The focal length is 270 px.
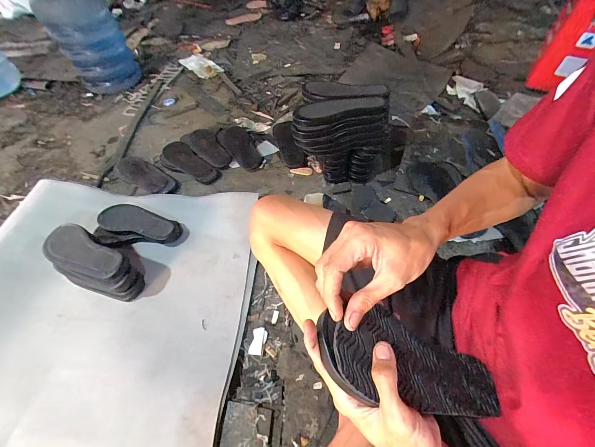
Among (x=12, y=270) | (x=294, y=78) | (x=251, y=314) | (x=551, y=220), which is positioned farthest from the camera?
(x=294, y=78)

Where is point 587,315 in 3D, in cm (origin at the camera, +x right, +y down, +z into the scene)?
(24.0, 7.6, 22.3)

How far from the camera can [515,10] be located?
49.80 inches

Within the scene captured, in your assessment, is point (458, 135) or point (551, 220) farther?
point (458, 135)

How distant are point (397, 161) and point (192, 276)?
71.0 cm

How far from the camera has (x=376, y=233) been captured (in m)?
0.269

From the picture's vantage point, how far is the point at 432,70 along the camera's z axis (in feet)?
3.720

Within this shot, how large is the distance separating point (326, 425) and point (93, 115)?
149.0 centimetres

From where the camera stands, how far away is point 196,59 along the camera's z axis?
1455 millimetres

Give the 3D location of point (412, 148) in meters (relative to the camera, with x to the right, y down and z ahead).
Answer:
(0.362, -0.236, 0.852)

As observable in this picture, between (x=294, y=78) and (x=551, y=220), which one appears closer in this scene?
(x=551, y=220)

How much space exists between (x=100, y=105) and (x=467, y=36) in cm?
171.8

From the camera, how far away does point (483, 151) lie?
797mm

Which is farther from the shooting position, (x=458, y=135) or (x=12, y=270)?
(x=458, y=135)

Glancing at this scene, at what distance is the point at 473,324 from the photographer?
36.1cm

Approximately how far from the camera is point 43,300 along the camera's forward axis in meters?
0.679

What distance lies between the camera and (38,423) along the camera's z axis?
51.0cm

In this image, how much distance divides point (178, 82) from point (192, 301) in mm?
1144

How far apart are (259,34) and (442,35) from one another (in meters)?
0.996

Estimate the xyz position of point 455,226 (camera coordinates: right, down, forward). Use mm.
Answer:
(192, 3, 329)

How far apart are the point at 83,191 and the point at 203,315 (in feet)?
1.801

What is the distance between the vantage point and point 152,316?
2.061 ft

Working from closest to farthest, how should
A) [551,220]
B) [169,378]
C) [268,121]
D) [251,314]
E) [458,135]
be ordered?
[551,220]
[169,378]
[251,314]
[458,135]
[268,121]
